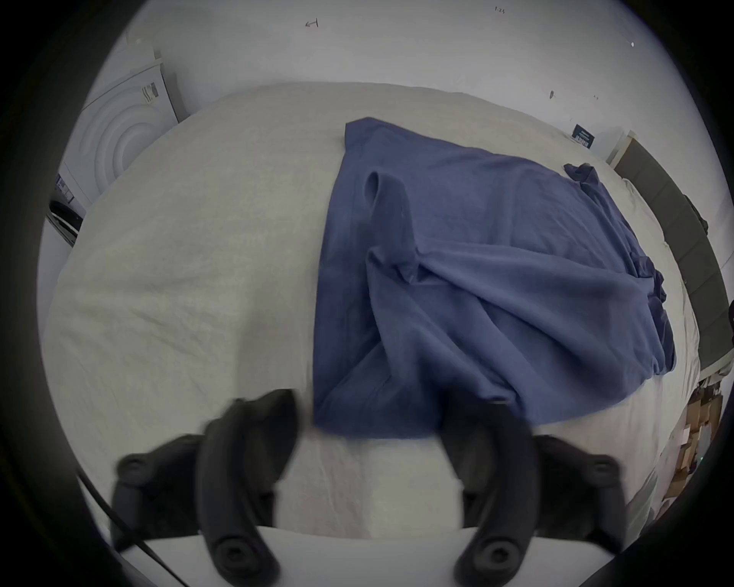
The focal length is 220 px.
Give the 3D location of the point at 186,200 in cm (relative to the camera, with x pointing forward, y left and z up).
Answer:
(17.5, 20.6, 10.7)

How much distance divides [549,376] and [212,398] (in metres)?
0.26

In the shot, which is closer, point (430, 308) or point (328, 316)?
point (328, 316)

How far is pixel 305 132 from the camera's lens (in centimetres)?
23.7

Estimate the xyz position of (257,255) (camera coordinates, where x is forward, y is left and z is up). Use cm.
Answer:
(14.6, 8.2, 2.9)

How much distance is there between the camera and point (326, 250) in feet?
0.48

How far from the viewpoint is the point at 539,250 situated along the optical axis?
15.8 cm

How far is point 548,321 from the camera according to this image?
0.15m

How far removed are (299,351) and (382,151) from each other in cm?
21.3

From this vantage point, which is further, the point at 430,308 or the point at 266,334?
the point at 430,308

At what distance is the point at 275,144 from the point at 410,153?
0.565 feet

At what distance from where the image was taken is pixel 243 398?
0.11 metres

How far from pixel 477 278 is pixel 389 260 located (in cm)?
7.8

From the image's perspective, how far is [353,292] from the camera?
5.30 inches

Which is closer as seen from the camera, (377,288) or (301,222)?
(377,288)

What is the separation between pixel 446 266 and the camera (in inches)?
6.45

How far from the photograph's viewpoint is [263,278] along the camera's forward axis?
0.456 ft

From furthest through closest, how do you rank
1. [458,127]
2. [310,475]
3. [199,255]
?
1. [458,127]
2. [199,255]
3. [310,475]

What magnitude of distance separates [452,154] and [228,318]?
0.29 m

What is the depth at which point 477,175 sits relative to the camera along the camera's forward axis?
0.669 feet

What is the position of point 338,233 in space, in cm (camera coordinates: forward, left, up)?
(15.3, 2.1, 4.4)

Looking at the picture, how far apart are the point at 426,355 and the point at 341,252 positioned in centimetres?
9.0

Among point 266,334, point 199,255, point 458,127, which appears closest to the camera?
point 266,334
